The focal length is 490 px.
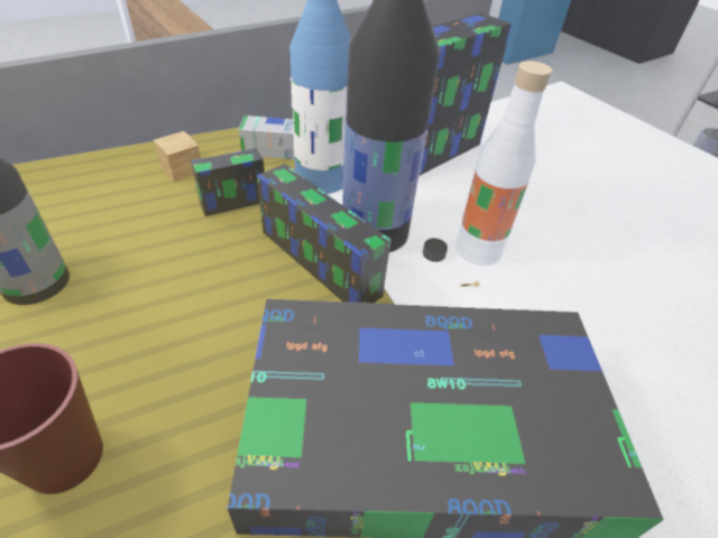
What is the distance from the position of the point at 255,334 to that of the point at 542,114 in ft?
2.257

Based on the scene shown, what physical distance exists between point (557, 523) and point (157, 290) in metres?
0.439

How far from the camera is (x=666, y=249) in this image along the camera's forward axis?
640 mm

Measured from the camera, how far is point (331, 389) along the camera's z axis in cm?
39.9

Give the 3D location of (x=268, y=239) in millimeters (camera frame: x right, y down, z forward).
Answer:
(-113, -37, 607)

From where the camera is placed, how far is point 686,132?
7.358 ft

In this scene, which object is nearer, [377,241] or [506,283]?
[377,241]

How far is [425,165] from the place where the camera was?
72.1 cm

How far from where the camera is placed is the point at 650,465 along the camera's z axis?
0.427 metres

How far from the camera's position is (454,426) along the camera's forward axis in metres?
0.382

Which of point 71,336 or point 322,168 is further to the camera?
point 322,168

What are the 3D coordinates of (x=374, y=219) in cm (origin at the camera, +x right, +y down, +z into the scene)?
(1.7, -5.7, 56.0)

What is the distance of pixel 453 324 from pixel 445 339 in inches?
0.78

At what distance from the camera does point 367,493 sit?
0.342 metres

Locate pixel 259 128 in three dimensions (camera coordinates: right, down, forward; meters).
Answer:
(-0.145, -0.206, 0.712)

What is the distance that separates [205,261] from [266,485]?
0.999ft

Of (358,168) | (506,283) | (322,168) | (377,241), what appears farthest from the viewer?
(322,168)

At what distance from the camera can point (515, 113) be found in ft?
1.561

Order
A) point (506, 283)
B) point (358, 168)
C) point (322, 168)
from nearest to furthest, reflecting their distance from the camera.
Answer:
point (358, 168)
point (506, 283)
point (322, 168)

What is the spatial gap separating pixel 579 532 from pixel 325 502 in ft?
0.629

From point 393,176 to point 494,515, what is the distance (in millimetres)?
330

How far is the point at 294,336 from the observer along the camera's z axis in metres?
0.435

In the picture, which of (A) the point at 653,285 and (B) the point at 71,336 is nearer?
(B) the point at 71,336
